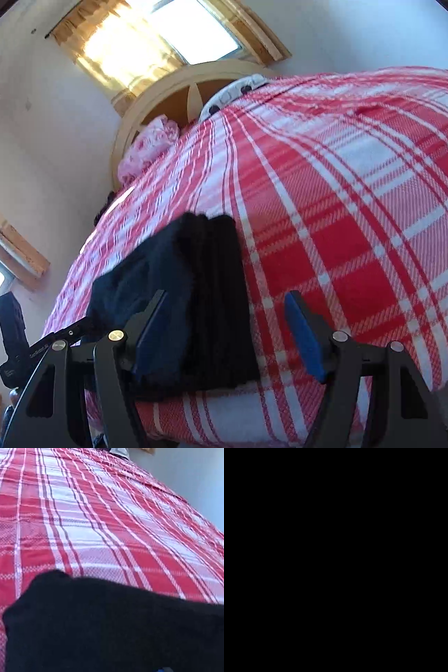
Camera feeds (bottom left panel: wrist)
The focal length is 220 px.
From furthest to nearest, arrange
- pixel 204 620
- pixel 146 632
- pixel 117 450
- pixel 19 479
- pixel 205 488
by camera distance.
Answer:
pixel 205 488
pixel 117 450
pixel 19 479
pixel 204 620
pixel 146 632

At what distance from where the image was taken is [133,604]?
14.4cm

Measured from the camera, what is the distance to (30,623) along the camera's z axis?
0.124 metres

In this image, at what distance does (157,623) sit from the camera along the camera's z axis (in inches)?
5.53

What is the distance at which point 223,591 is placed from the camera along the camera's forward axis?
286mm

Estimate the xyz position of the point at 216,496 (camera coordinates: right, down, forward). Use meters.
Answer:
(0.931, -0.585, 1.764)

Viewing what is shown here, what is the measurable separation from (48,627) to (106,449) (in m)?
1.454

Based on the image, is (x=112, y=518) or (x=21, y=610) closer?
(x=21, y=610)

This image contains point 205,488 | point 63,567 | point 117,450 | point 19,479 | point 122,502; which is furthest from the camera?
point 205,488

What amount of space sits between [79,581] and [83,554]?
95mm

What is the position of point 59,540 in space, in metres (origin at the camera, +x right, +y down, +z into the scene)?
(-0.060, -0.024, 0.253)

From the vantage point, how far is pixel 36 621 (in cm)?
12.5

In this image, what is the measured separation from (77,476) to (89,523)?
1.018ft

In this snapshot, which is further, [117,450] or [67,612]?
[117,450]

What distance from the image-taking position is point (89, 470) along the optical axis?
694mm

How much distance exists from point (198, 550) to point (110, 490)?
10.18 inches

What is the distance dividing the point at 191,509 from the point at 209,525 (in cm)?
12.1

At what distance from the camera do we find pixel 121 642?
12.5 centimetres

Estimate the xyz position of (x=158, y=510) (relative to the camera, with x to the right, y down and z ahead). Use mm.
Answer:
(131, -136, 593)

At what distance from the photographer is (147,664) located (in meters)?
0.120

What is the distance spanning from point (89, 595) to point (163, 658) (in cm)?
6.1

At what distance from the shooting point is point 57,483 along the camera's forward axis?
0.456 metres

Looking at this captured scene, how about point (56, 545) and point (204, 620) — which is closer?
point (204, 620)
